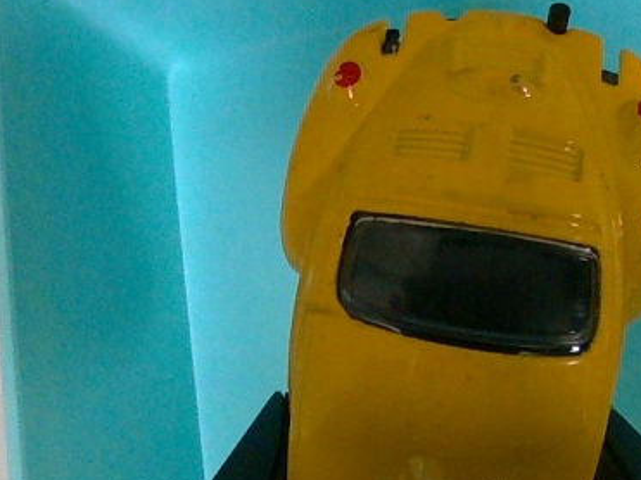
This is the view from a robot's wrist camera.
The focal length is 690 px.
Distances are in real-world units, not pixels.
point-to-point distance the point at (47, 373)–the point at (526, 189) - 17 cm.
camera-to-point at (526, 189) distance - 7 cm.
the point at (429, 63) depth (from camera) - 8 cm.
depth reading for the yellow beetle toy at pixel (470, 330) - 7 cm.
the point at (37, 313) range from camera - 20 cm.
